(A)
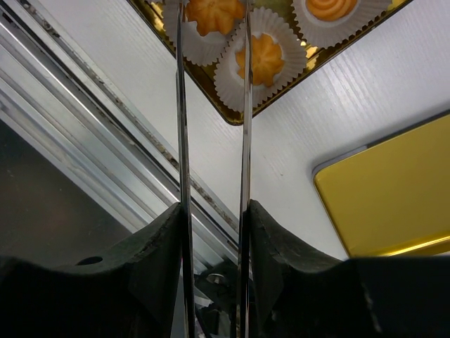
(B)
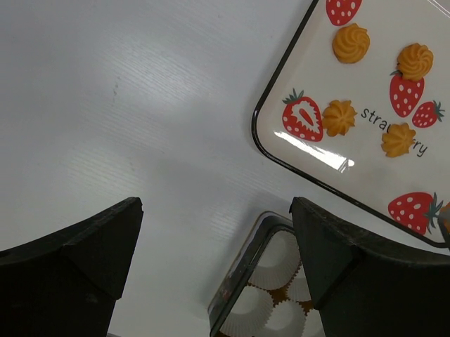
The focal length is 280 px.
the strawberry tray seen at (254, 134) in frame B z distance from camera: 0.307 metres.
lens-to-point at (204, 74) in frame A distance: 0.227 metres.
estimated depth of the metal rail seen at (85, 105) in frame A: 0.292 metres.
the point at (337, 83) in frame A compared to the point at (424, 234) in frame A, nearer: The point at (337, 83) in frame A.
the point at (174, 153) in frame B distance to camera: 0.316 metres.
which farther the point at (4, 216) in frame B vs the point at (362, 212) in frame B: The point at (362, 212) in frame B.
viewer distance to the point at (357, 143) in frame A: 0.283 metres.
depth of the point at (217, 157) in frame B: 0.324 metres.
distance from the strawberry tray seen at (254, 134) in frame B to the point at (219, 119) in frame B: 0.044 metres.
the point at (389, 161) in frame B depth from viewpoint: 0.353 metres.
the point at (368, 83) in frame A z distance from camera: 0.253 metres.
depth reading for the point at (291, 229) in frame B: 0.310 metres.
